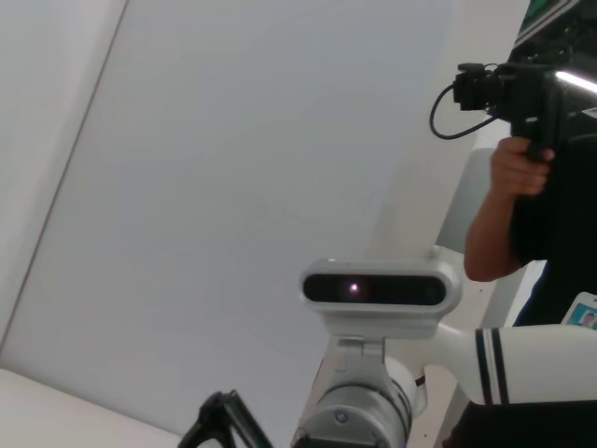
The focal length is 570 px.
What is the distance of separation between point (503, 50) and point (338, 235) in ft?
3.953

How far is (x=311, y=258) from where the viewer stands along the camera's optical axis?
2.307 feet

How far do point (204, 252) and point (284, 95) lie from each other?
0.218 metres

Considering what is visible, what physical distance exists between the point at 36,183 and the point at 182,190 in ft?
0.548

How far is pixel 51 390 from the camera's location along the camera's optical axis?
0.720 meters

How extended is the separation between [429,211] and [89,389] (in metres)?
1.151

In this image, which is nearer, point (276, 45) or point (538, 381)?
point (538, 381)

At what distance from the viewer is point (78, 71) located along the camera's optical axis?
67.2 cm

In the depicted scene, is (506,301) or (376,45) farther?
(506,301)

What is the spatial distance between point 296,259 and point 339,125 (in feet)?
0.570

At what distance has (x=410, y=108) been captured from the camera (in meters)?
0.692

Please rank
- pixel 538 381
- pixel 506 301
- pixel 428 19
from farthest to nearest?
1. pixel 506 301
2. pixel 428 19
3. pixel 538 381

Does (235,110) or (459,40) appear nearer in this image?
(235,110)

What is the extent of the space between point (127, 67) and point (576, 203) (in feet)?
2.020

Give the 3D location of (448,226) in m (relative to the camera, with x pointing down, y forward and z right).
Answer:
(-0.001, 1.662, 0.454)

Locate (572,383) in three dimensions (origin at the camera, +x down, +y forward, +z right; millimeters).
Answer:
(128, 469, 229)

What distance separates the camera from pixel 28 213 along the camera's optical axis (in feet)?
2.234

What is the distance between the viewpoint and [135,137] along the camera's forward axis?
711mm

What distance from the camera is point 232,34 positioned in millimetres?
696

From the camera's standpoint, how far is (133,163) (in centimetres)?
71.4

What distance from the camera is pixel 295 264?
2.314ft

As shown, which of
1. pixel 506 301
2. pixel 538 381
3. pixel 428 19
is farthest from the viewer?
pixel 506 301

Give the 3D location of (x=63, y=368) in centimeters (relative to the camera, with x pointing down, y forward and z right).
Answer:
(18.1, 73.1, -29.1)
